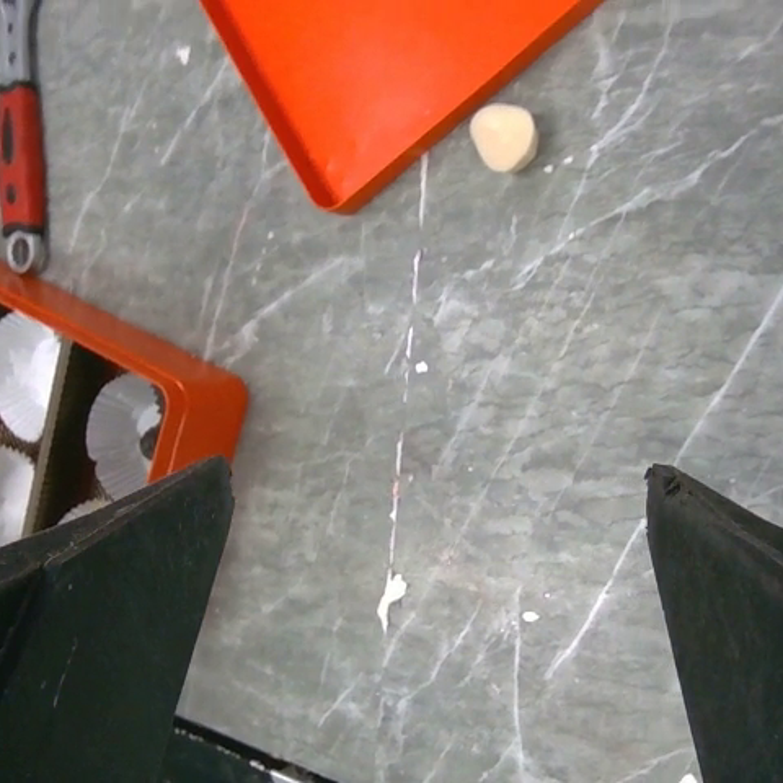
**remaining end effector advance to the flat orange lid @ (392,74)? Measure in inches.**
approximately 11.6 in

**Horizontally speaking, is the flat orange lid @ (392,74) right of the tool tip?**
no

